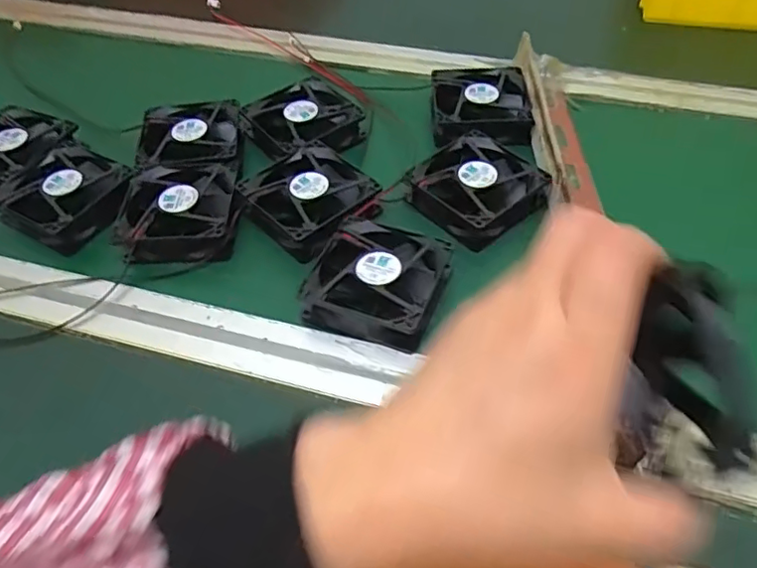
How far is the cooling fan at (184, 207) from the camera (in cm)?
45.0
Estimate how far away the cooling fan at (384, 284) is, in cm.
39.1
